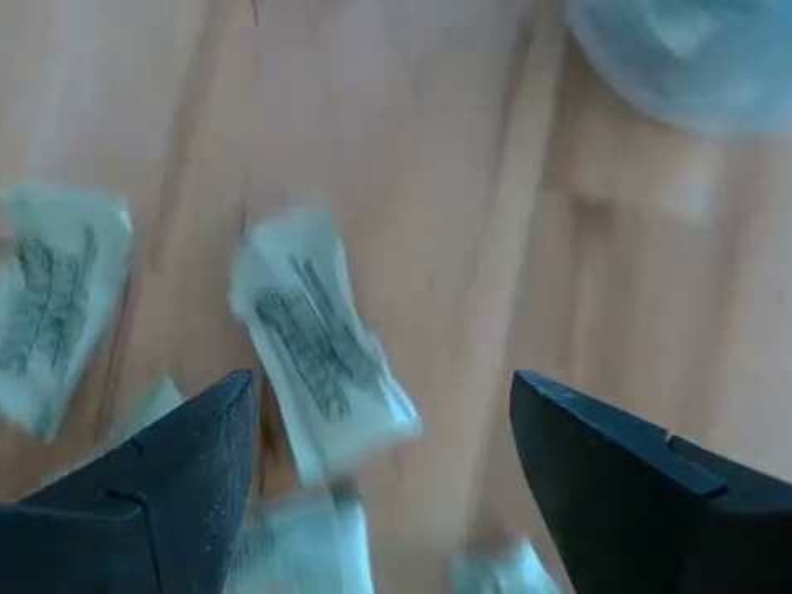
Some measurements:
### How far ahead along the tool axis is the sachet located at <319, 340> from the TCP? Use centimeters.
2.1 centimeters

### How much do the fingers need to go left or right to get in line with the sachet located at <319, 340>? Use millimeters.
Left: 16 millimeters

